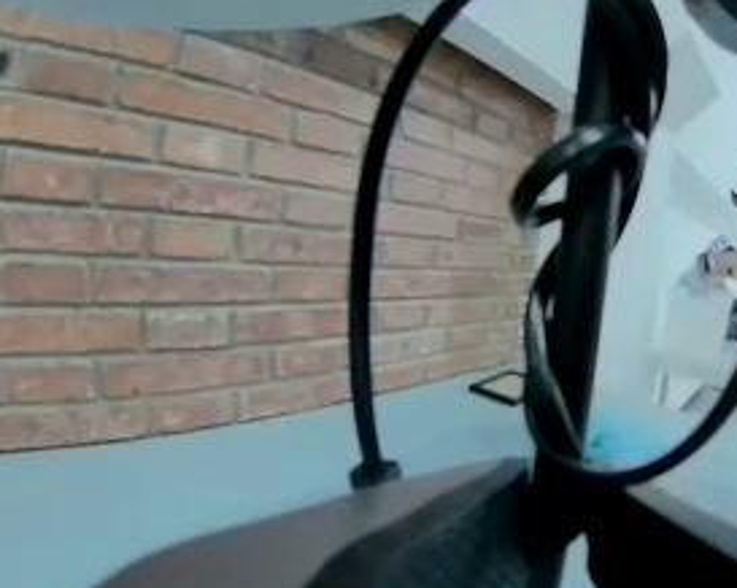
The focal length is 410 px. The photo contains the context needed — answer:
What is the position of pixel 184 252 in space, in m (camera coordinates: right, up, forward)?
(-0.242, 0.051, 0.560)

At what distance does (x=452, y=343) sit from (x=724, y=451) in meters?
0.56

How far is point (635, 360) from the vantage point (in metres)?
0.97

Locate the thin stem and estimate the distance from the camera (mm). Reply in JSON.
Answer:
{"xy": [581, 265], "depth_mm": 86}

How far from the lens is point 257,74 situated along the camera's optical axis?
1.820 ft

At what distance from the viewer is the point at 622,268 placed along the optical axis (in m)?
0.84

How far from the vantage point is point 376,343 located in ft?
2.44

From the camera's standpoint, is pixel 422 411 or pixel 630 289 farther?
pixel 630 289

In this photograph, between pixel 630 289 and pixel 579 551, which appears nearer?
pixel 579 551

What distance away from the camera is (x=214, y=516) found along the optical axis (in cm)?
42.9

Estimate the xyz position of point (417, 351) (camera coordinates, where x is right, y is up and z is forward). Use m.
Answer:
(0.090, -0.113, 0.796)

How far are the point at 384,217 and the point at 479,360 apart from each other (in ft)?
1.33

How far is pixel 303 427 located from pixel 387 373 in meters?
0.19

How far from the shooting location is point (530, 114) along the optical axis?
85.2cm

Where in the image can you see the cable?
[363,211]

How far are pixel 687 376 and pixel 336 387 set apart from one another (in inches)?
40.72

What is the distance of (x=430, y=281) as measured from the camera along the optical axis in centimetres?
78.6

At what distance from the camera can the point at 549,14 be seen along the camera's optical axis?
25.48 inches

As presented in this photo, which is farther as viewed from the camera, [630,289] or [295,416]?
[630,289]
